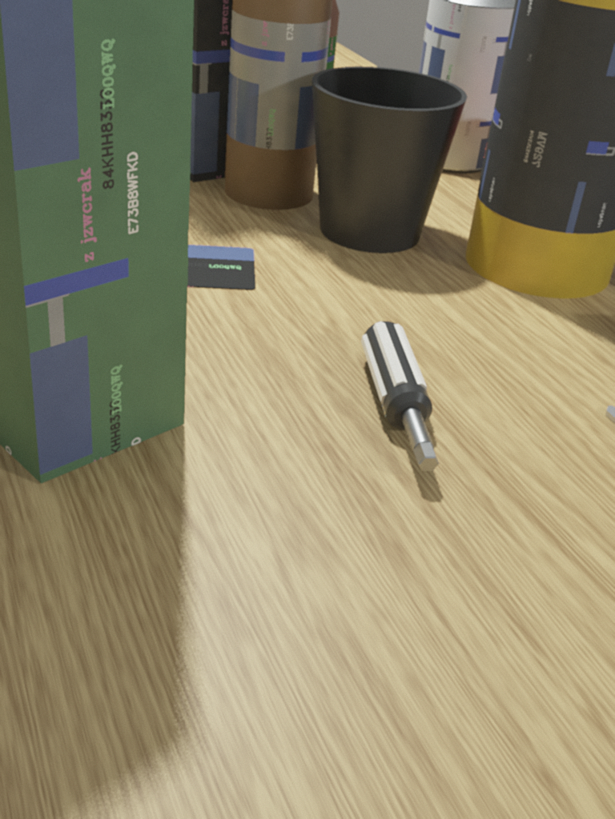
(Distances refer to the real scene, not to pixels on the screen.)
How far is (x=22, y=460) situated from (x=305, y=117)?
318 millimetres

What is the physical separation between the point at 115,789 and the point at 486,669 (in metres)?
0.122

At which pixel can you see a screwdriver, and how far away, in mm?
(400, 387), 406 mm

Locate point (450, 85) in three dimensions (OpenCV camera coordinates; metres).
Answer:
(0.086, -0.194, 0.564)

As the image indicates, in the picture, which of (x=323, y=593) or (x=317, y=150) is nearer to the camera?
(x=323, y=593)

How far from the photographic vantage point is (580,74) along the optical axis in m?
0.474

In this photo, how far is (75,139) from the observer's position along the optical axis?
302mm

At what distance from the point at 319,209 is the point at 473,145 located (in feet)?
0.565

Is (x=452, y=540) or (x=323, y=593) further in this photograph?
(x=452, y=540)

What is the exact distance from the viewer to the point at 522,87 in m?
0.495

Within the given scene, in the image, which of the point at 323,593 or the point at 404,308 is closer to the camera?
the point at 323,593

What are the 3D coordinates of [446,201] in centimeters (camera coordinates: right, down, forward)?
(9.6, -14.4, 65.4)

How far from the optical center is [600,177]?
50.2cm

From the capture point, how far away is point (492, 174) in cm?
53.1

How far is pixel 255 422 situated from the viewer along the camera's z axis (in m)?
0.410

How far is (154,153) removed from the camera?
1.072 feet

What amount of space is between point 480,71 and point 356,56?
356mm

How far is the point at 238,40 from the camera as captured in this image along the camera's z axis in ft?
1.860
